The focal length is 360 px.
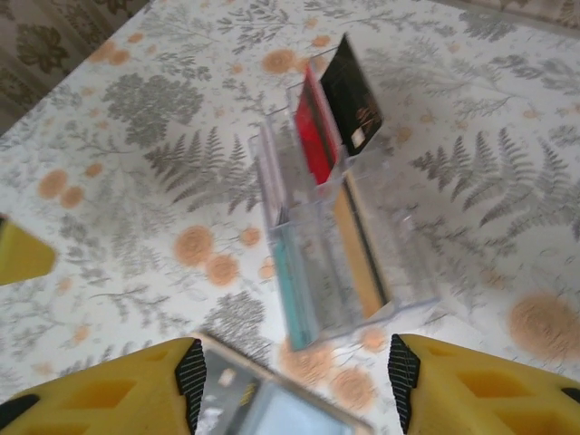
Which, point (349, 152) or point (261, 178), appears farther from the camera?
point (261, 178)

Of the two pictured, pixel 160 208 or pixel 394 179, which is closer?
pixel 394 179

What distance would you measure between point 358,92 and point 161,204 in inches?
9.17

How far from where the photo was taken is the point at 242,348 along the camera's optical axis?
0.944ft

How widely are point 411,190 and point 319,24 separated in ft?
0.83

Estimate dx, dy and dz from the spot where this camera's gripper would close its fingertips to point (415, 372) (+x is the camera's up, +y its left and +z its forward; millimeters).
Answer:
(-1, -28, -11)

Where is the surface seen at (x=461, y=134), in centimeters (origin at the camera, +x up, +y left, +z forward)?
(7.6, -15.6, 32.4)

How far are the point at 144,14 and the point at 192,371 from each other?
584 mm

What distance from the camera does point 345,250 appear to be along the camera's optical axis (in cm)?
24.5

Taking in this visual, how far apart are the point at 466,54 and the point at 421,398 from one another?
0.38 metres

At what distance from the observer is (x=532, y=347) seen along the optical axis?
244 mm

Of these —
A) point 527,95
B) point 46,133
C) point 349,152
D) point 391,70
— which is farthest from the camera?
point 46,133

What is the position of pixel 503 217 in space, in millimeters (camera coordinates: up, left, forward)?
(0, -171, 285)

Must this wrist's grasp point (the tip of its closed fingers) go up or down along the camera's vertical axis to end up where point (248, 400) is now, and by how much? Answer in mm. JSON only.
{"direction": "down", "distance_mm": 100}

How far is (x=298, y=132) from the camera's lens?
11.75 inches

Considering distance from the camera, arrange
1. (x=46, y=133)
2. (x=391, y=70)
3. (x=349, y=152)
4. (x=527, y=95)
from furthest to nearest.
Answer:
(x=46, y=133), (x=391, y=70), (x=527, y=95), (x=349, y=152)

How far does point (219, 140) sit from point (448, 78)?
0.24 metres

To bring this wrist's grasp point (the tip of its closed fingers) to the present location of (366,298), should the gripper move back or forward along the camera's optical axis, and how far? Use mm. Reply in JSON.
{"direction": "forward", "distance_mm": 127}

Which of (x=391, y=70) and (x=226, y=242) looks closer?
(x=226, y=242)

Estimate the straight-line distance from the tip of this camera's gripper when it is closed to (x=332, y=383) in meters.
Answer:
0.19

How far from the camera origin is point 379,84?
0.37 meters

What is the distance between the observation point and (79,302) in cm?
34.0

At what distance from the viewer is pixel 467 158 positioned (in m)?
0.31

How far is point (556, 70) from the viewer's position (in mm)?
330

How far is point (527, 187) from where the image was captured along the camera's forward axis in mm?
291

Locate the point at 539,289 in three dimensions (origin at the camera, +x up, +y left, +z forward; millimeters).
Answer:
(-53, -182, 258)

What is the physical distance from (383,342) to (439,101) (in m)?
0.23
